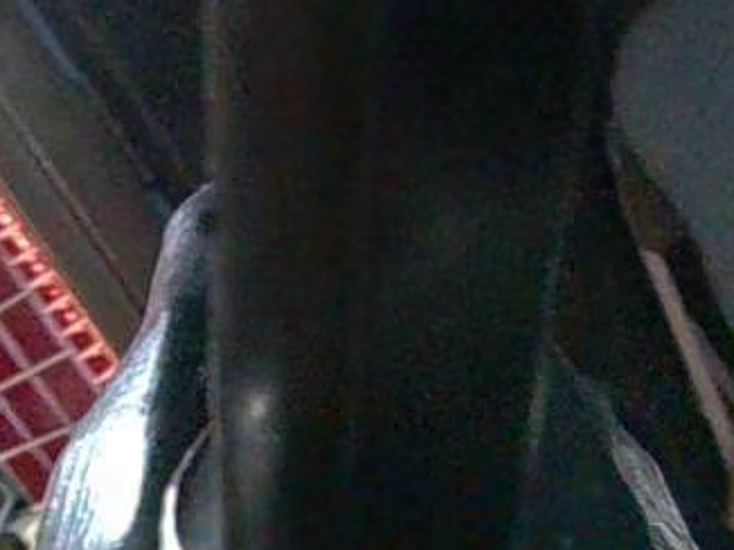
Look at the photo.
Q1. Need to know if the point at (681, 215) is further from the camera than the point at (57, 415).
[a] No [b] Yes
A1. [b]

Q2. When you look at this photo, can you tell me which of the two, the point at (705, 368) or the point at (70, 260), is positioned farther away from the camera that took it?
[a] the point at (705, 368) [b] the point at (70, 260)
A2. [a]

Q3. What is the distance between the camera and the point at (678, 300)?
[a] 525 millimetres [b] 1023 millimetres
A3. [b]

Q4. Which is further into the scene, the point at (681, 325) or the point at (16, 406)?
[a] the point at (16, 406) [b] the point at (681, 325)
A4. [b]

